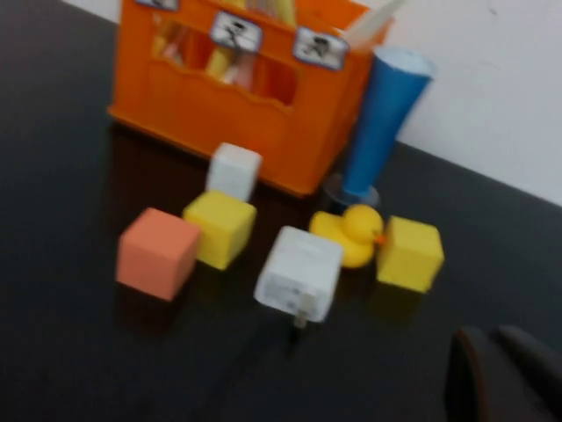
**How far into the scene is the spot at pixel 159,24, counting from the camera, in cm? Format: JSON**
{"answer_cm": 42.9}

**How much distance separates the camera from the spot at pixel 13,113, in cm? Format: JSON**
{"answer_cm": 45.8}

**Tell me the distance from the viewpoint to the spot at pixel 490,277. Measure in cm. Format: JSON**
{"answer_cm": 43.9}

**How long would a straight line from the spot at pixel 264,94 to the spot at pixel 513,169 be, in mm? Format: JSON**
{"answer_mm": 313}

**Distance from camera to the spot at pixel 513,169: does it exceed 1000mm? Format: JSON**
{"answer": false}

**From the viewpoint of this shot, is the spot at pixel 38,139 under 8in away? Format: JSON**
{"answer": false}

